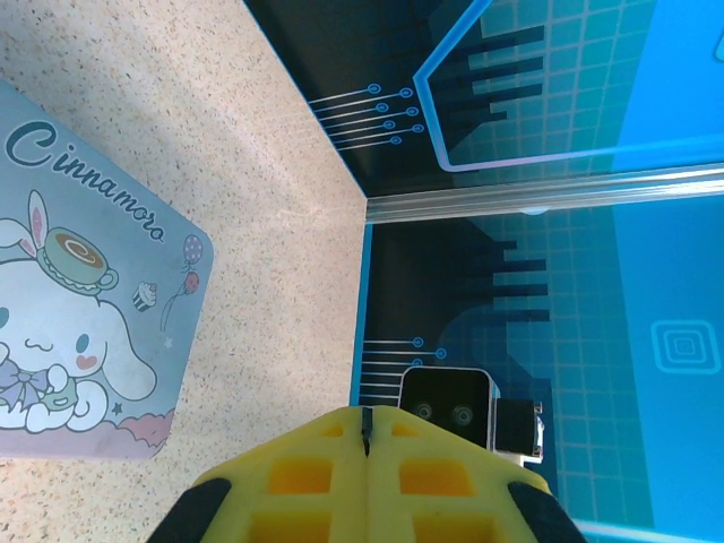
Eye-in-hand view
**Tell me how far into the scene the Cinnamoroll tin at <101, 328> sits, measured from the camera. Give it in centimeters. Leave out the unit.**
19.7

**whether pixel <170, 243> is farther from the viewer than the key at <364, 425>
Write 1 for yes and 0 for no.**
1

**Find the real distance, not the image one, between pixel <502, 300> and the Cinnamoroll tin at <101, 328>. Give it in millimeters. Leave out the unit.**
637

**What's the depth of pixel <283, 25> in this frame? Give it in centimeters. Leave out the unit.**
50.5

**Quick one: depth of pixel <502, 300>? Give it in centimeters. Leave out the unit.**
72.8

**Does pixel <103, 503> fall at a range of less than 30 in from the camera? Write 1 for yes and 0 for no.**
1

